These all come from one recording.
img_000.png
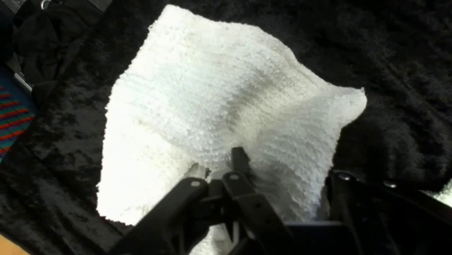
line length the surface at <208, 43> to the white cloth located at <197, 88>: 2.8 centimeters
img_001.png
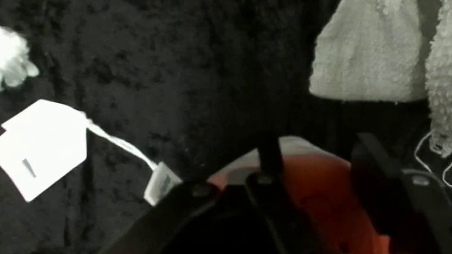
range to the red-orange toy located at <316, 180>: 15.6 centimeters
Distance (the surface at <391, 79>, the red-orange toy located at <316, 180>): 6.6 centimeters
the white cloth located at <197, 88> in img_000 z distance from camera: 14.7 centimeters
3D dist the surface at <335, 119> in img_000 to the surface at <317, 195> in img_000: 4.1 centimeters
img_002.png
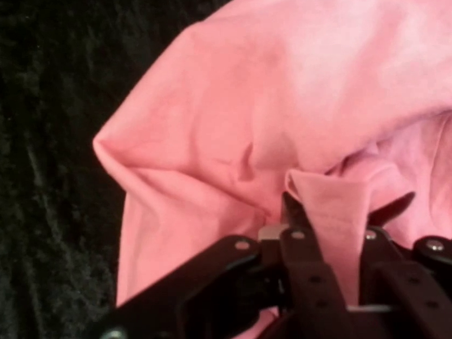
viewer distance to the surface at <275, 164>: 16.1 centimeters
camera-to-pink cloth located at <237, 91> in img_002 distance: 16.7 centimeters
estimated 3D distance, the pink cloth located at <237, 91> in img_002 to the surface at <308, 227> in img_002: 6.6 centimeters
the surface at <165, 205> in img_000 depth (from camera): 10.3 centimeters
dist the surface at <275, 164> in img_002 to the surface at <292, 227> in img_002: 3.7 centimeters
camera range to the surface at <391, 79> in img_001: 18.9 centimeters
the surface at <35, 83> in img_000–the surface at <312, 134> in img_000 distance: 132.8 centimeters
